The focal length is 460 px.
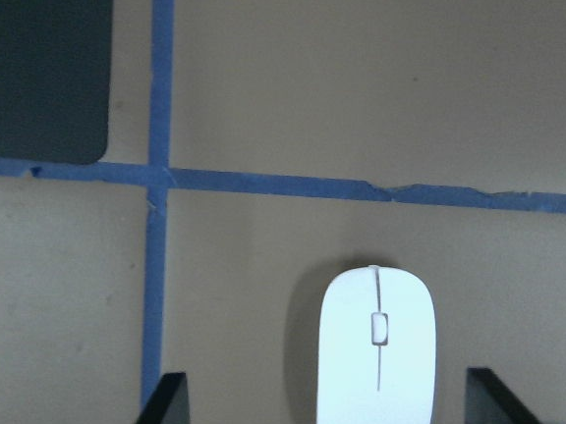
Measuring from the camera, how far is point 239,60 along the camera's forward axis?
0.216 meters

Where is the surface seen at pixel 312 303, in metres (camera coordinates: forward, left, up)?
(0.237, -0.016, -0.048)

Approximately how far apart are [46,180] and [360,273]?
0.519ft

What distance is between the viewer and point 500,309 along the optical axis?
0.787ft

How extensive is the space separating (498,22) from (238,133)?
0.135m

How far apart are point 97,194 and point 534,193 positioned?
0.218 metres

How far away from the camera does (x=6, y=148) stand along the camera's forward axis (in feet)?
0.717

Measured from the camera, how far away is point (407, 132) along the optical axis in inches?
8.79

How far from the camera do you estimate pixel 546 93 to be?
22.2 cm

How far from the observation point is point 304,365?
243 mm

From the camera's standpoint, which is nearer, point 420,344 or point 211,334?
point 420,344

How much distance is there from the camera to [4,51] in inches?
8.30

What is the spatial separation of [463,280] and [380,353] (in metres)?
0.062

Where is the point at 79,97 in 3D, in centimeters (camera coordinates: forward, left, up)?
(21.6, 9.5, 5.4)

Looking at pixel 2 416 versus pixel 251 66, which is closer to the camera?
pixel 251 66

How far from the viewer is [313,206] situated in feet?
0.750

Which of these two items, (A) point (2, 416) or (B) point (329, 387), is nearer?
(B) point (329, 387)

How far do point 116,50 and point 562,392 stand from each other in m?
0.293

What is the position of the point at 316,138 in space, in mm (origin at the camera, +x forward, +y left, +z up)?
(223, -17, 36)

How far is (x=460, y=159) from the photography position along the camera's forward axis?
0.742ft

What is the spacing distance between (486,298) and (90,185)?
21.0cm
